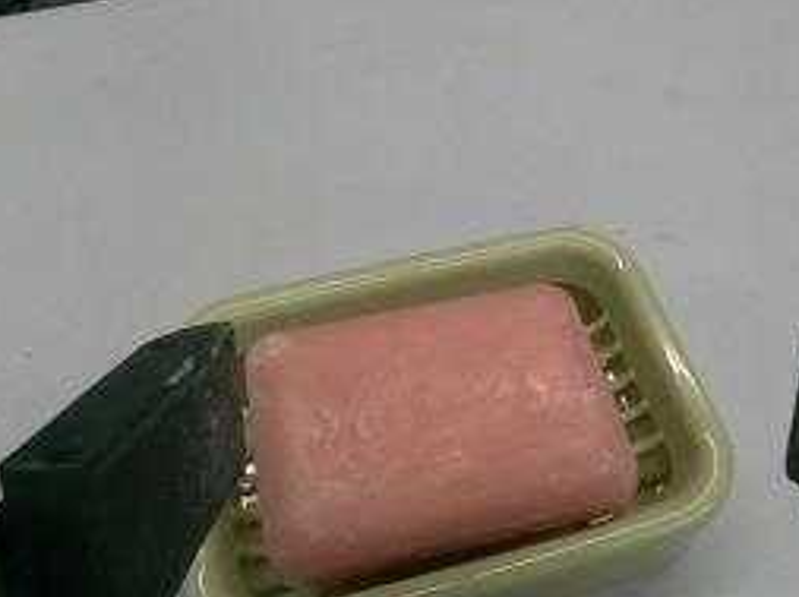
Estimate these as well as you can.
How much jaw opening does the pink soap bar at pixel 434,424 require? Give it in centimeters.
5.2 cm
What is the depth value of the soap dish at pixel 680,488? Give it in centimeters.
15.1 cm
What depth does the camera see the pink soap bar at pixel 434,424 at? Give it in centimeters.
14.0 cm
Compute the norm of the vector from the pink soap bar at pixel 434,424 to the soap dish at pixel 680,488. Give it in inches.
2.3 in
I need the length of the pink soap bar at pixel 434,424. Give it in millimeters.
73 mm
